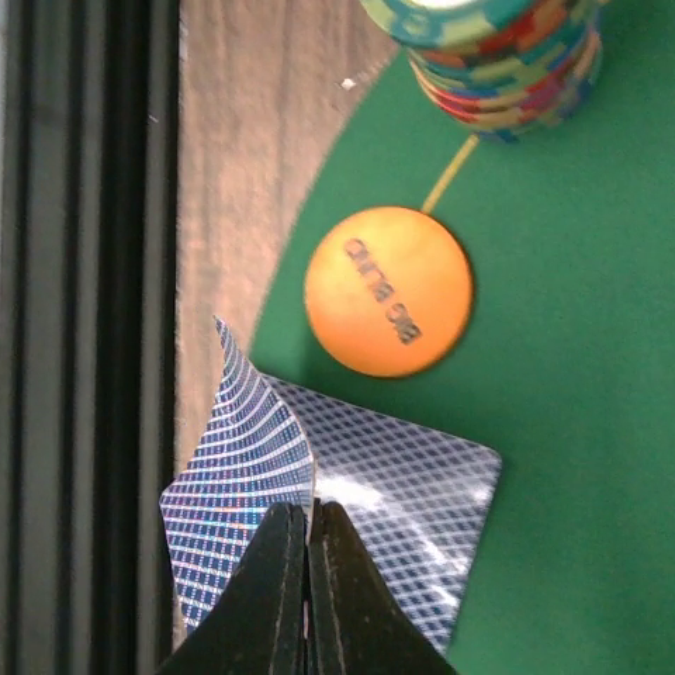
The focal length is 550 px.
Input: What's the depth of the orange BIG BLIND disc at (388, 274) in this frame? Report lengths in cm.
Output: I'd estimate 15.7 cm.
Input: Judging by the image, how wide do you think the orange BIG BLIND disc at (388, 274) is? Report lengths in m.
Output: 0.049 m
